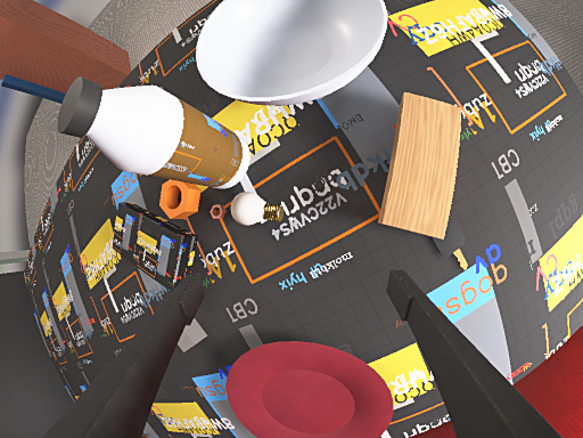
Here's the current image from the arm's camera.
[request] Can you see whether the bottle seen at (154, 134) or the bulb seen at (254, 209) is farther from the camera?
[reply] the bulb
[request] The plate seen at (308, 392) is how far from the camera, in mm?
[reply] 203 millimeters
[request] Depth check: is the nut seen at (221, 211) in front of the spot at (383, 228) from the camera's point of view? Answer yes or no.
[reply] no
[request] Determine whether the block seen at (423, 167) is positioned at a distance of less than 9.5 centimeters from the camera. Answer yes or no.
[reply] no
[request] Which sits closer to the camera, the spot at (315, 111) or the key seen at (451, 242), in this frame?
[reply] the key seen at (451, 242)
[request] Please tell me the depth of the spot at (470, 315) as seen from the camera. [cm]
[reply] 16.6 centimeters
